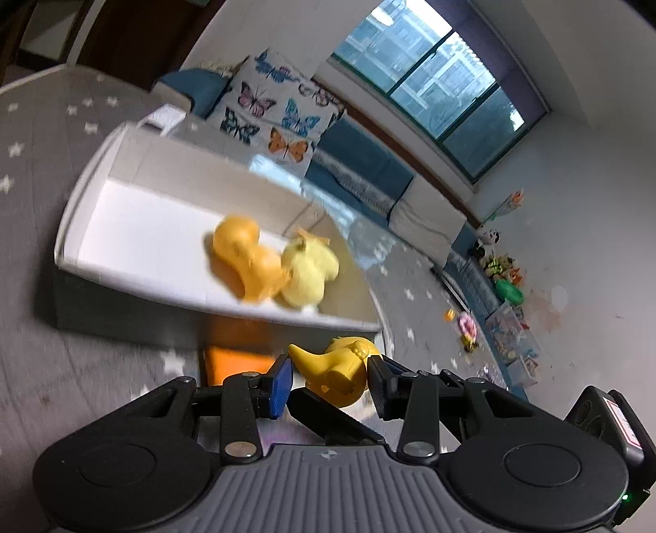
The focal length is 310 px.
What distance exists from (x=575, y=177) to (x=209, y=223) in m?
2.965

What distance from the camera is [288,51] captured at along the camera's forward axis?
4.791 feet

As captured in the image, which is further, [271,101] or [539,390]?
[539,390]

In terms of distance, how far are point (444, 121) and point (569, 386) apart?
8.427 feet

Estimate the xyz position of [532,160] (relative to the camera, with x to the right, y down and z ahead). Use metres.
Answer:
(2.031, -1.281, 2.365)

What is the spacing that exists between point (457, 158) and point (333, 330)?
318.0 cm

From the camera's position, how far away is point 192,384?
0.301 feet

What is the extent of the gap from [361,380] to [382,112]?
263.2 cm

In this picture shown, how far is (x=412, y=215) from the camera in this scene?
2062 mm

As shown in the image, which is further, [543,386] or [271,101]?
[543,386]

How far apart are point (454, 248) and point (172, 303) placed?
100.69 inches

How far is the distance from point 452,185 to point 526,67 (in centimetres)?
157.7

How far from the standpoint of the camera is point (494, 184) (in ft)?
8.859

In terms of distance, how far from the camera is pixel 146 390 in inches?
6.88

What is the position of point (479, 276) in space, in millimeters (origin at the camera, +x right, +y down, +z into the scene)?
(1213, -98, 2281)

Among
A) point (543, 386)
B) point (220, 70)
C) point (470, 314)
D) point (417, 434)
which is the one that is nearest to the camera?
point (417, 434)

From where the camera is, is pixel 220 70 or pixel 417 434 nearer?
pixel 417 434

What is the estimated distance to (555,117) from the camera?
219.6 cm

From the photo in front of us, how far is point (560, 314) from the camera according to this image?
1789 mm

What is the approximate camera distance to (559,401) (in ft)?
5.155

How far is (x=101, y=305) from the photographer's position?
142mm

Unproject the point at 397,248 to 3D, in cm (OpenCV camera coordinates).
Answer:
(16.0, -9.6, 71.6)

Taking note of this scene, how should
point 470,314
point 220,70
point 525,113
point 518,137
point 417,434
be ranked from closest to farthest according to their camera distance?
point 417,434 < point 470,314 < point 220,70 < point 525,113 < point 518,137
